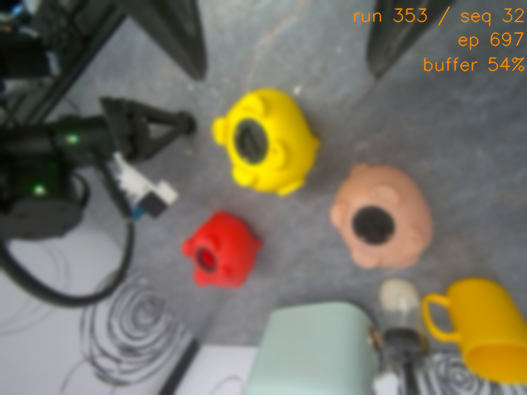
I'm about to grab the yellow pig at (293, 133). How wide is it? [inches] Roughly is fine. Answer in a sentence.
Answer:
It measures about 4 in.
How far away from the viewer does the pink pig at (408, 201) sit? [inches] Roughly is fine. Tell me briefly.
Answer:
Maybe 9 in.
